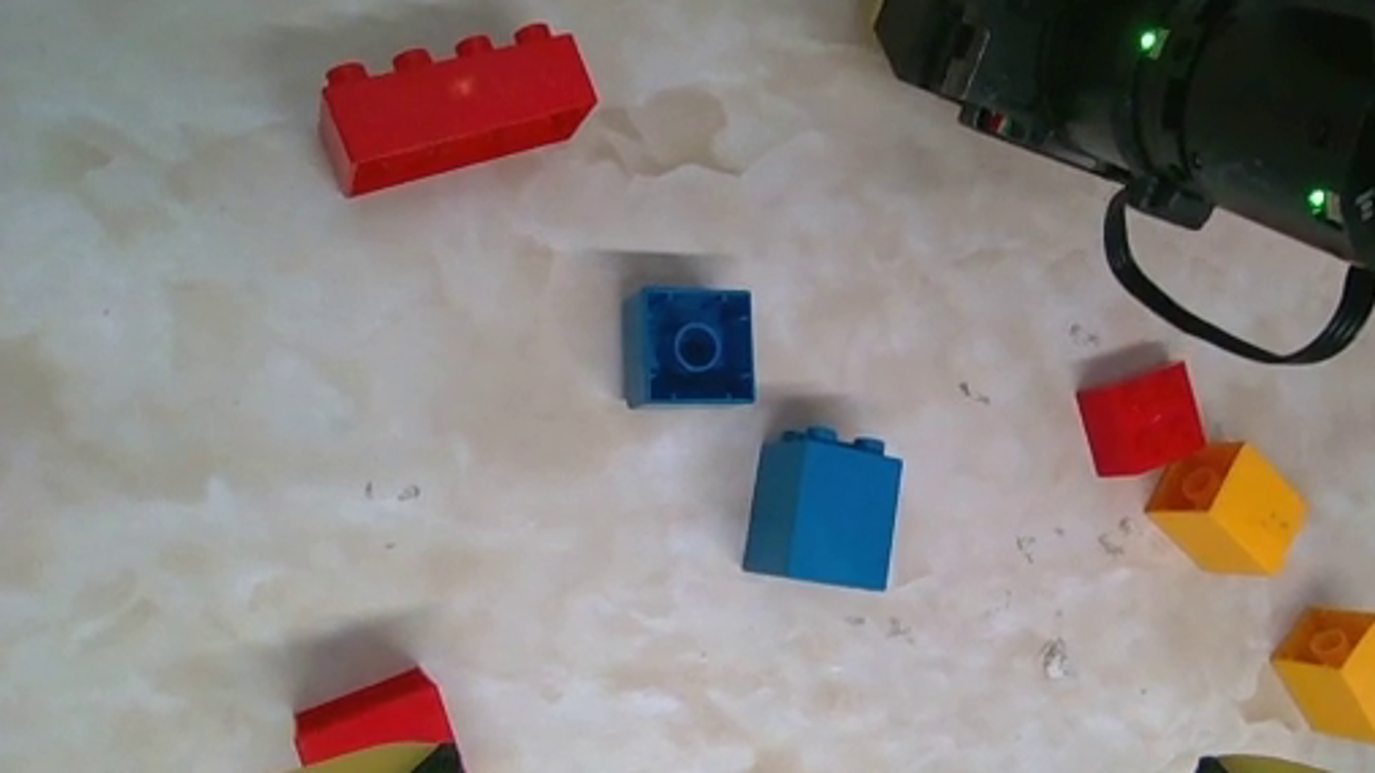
Q: Is the yellow lego located at x=1227, y=505 less or more of a hazard to an arm working on the left side of the view than to one on the right?
A: less
Q: Suppose someone pokes the yellow lego located at x=1227, y=505 so it slides left in the picture; does it go toward the centre or away from the centre of the frame?
A: toward the centre
